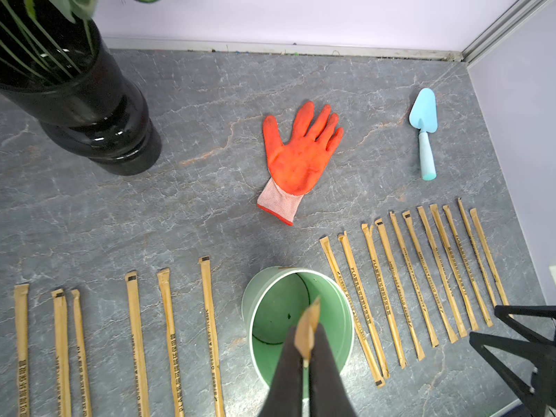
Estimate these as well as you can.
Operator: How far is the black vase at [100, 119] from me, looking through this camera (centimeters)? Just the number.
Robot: 24.8
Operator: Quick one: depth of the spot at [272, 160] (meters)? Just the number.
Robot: 0.402
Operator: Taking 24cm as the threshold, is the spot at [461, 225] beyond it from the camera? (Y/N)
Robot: Y
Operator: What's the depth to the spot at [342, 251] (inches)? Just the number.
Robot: 15.9
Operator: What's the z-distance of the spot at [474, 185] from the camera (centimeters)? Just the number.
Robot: 48.9
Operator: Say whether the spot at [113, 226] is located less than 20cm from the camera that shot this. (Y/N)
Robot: N
